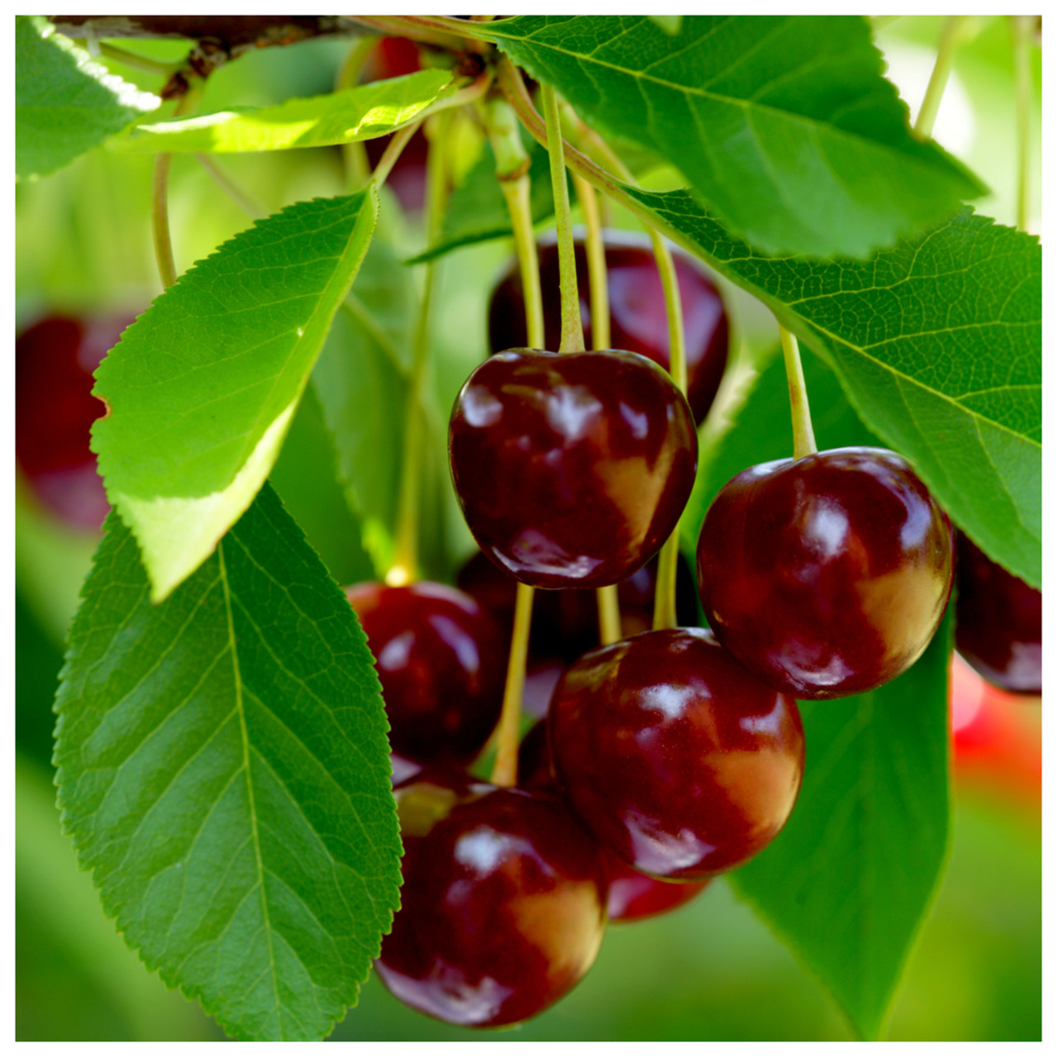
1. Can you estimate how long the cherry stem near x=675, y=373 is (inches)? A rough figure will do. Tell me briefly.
I'd say 2 inches.
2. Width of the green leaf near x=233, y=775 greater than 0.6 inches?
yep
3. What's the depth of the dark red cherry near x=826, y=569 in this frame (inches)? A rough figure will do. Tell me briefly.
That's 5 inches.
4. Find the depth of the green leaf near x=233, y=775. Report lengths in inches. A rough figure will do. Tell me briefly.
It's roughly 6 inches from the lens.
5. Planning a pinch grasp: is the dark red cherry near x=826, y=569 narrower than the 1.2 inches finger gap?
yep
